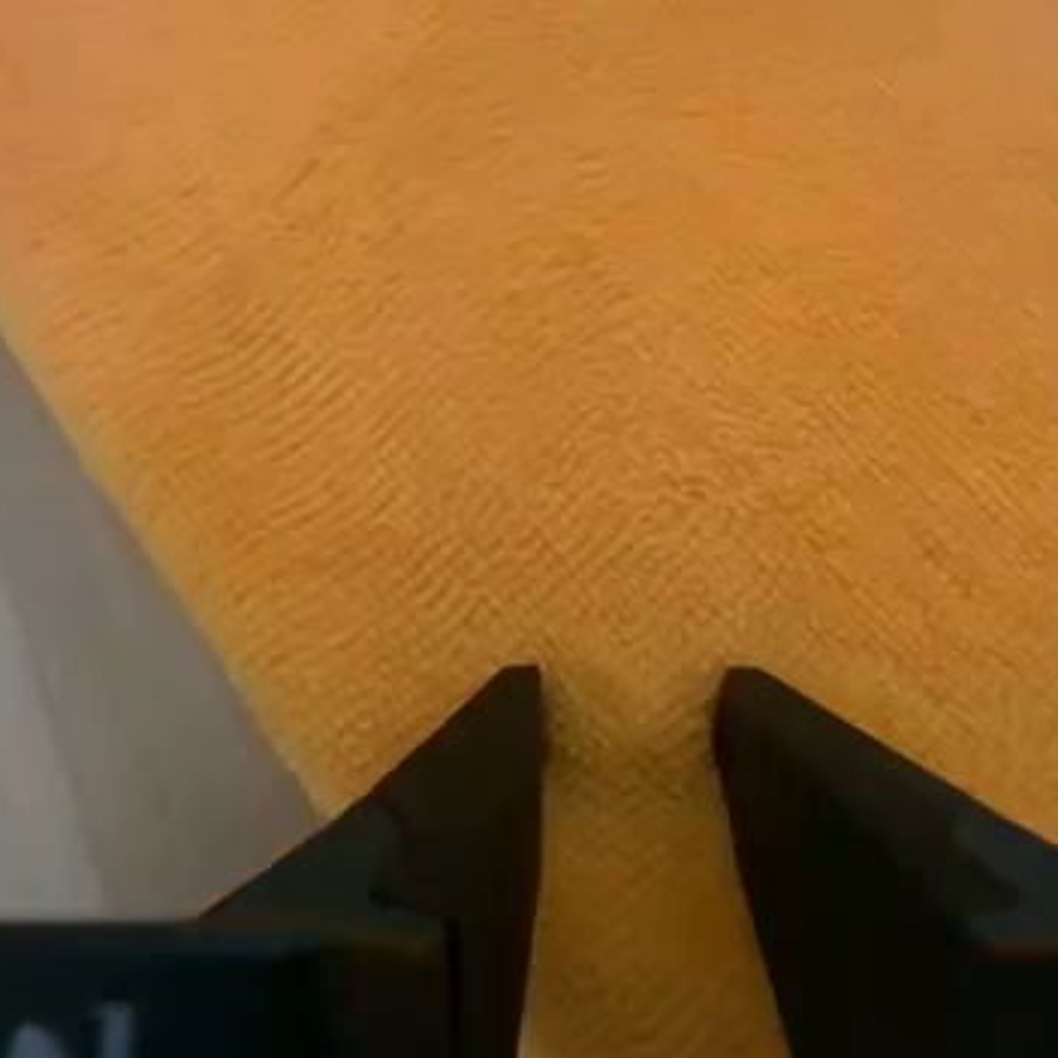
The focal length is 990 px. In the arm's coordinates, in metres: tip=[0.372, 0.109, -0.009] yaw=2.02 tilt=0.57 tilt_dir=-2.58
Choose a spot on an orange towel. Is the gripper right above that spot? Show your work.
Orange towel: at (905, 351)
Spot straight below the gripper: (657, 709)
Offset right in the picture ~ 0.030 m
Offset up in the picture ~ 0.042 m
Picture right, in the arm's axes = (cos(yaw), sin(yaw)) = (cos(2.02), sin(2.02)) = (-0.434, 0.901)
Picture up, in the arm's axes = (-sin(yaw), cos(yaw)) = (-0.901, -0.434)
Move = offset right * picture right + offset up * picture up = 0.030 * (-0.434, 0.901) + 0.042 * (-0.901, -0.434) = (-0.051, 0.009) m
Goal = tip + move = (0.372, 0.109) + (-0.051, 0.009) = (0.321, 0.118) m
Distance to move = sqrt((-0.051)**2 + 0.009**2) = 0.052 m
Lined up (within 0.02 m)? 0.052 >= 0.02, so no
